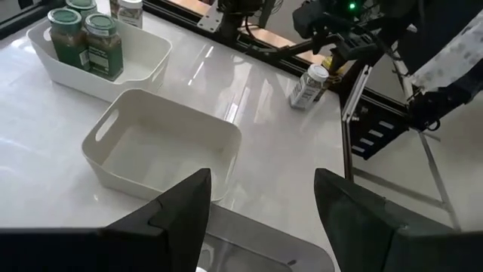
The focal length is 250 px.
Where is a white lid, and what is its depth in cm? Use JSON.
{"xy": [318, 72], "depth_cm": 53.3}
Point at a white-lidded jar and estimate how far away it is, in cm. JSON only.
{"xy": [307, 88], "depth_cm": 54.8}
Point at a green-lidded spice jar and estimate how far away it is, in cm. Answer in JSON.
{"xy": [103, 35], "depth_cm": 38.9}
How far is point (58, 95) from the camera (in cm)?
41.6
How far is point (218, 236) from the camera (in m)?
0.362
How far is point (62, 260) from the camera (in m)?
0.035
